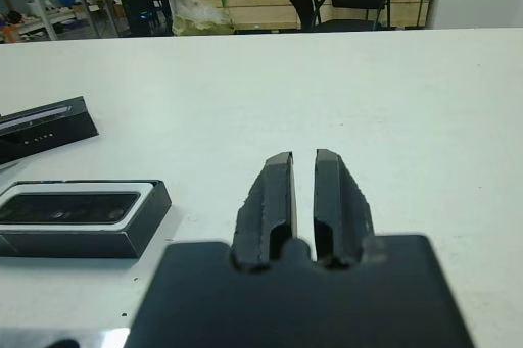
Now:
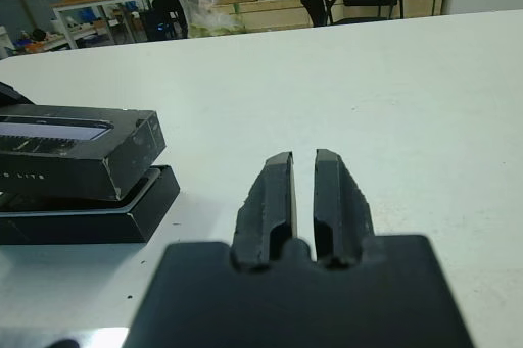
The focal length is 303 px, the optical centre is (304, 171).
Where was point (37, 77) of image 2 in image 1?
[16, 69]
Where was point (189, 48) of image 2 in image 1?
[176, 45]
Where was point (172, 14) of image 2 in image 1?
[156, 3]
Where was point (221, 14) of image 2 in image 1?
[207, 7]
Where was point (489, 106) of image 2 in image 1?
[469, 128]
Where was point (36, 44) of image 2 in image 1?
[11, 27]
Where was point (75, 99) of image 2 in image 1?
[57, 97]
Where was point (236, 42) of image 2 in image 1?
[224, 42]
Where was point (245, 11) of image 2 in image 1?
[233, 5]
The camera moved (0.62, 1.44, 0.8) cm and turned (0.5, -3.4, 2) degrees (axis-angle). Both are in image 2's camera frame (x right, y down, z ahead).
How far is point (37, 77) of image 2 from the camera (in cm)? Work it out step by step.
In image 1: (16, 69)
Lens distortion: too large to triangulate
Estimated depth: about 53.8 cm
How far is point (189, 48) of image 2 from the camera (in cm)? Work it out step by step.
In image 1: (176, 45)
Lens distortion: small
Without the rotation = (176, 45) rotated by (-0.5, 3.4, -2) degrees = (193, 55)
Disparity in y = 55 - 48 = 7 px, too small to triangulate
Estimated depth: about 59.4 cm
